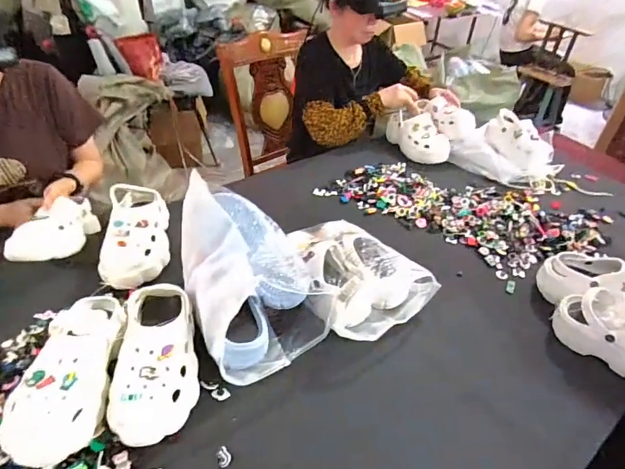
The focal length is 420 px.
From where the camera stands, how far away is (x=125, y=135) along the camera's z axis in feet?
6.755

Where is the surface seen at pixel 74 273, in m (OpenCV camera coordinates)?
(-0.476, 0.080, 0.870)

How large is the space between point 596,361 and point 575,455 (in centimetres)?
17.2

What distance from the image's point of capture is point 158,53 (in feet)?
7.362

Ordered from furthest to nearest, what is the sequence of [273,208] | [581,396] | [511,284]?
[273,208], [511,284], [581,396]

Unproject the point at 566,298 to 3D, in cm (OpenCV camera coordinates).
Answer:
(49.0, 12.4, 77.9)

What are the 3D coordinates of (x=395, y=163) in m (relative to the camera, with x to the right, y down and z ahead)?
(0.258, -0.218, 1.292)

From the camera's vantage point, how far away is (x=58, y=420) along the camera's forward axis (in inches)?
22.04

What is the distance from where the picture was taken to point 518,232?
1027 millimetres

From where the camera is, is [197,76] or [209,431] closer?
[209,431]

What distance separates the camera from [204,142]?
2.502 meters

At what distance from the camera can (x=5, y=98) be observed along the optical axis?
38.52 inches

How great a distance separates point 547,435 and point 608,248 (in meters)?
0.498

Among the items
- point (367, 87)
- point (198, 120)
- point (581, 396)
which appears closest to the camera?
point (581, 396)

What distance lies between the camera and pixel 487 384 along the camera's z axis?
795 millimetres

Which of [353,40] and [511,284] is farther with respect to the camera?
[353,40]

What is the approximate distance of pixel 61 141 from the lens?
1050mm

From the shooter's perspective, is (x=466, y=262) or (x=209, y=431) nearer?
(x=209, y=431)

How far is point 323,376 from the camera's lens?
2.528 feet

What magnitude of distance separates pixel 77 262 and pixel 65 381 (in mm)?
353

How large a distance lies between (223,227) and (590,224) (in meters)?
0.939

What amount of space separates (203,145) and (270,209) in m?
1.524

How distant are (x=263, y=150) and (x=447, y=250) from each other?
1.056 meters
